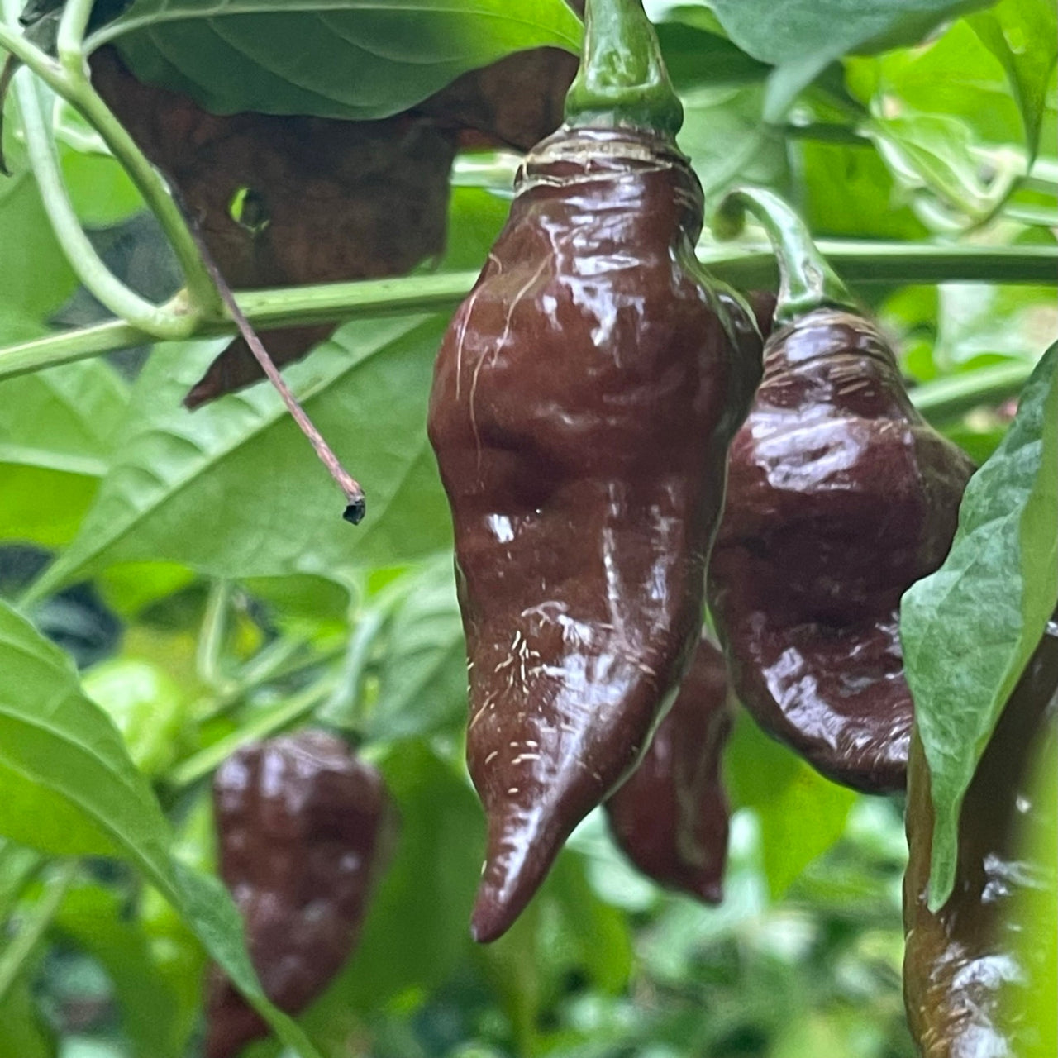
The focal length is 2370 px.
Is the thin dried twig or is the green leaf at 270,465 the farther one from the camera? Checking the thin dried twig against the green leaf at 270,465, the farther from the camera turns out to be the green leaf.
From this vantage point, how far off is the pepper stem at 789,253? Roughly is fine. Measured from the camera, the pepper stem at 789,253 is 21 centimetres away.
Kindly provide the distance between the green leaf at 270,465 and the pepper stem at 789,253. Roughly is fine. In the real scene, the green leaf at 270,465 and the pepper stem at 789,253 are separated by 7 centimetres, point to point.
How far does the camera sit from the green stem at 73,226? Roughly is fine. The green stem at 73,226 appears at a camera distance of 22 centimetres.
The surface at 273,449 is further than the surface at 522,612 by how much? Roughly is fine. From the camera, the surface at 273,449 is more distant than the surface at 522,612 by 8 centimetres.
What's the distance from my viewpoint to the brown chili pepper at 826,528? Roughly is fine. The distance from the camera to the brown chili pepper at 826,528 comes out to 19 centimetres.
What's the as-the-crow-flies distance from the brown chili pepper at 826,528 to the thin dried twig at 284,393? Roughly is fine. The direct distance between the brown chili pepper at 826,528 and the thin dried twig at 284,393 works out to 5 centimetres.
